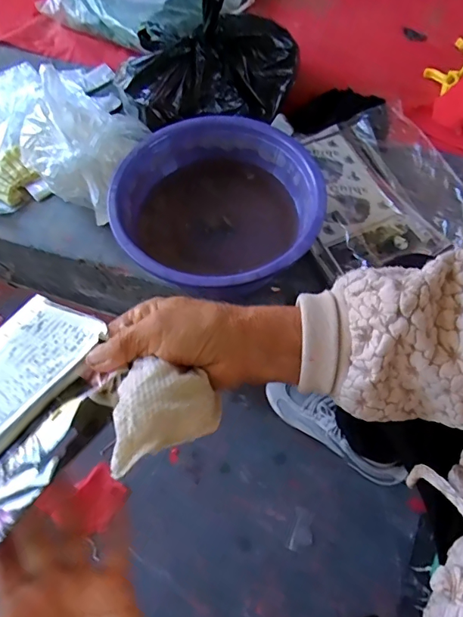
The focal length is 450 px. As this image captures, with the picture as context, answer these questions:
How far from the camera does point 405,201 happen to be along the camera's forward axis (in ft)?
2.34

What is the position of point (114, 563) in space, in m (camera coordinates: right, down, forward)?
(-0.070, 0.153, 0.269)

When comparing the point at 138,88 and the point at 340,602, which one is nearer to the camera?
the point at 340,602

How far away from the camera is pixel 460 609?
24.1cm

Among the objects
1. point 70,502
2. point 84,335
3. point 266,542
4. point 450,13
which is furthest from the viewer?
point 450,13

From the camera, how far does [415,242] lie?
26.59 inches

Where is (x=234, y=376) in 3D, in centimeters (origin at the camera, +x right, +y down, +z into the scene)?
(0.2, 4.7, 30.6)

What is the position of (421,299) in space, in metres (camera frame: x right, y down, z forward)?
(0.117, -0.006, 0.275)

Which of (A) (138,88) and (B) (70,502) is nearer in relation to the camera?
(B) (70,502)

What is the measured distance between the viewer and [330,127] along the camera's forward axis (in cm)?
78.3

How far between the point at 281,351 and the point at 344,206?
0.47 meters

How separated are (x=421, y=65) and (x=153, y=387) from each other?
0.90m

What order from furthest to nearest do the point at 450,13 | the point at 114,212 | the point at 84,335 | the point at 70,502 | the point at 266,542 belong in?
the point at 450,13 > the point at 266,542 > the point at 114,212 > the point at 84,335 > the point at 70,502

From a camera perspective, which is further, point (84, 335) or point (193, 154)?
point (193, 154)

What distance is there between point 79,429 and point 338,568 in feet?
1.78

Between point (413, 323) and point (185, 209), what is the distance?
498 millimetres

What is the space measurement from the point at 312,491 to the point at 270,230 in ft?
1.34

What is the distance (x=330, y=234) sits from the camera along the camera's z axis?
2.245 ft

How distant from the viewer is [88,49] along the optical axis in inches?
35.81

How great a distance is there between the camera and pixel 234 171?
2.319 ft

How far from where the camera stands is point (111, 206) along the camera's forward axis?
2.011 ft

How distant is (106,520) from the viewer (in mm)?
282

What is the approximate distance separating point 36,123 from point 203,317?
0.54m
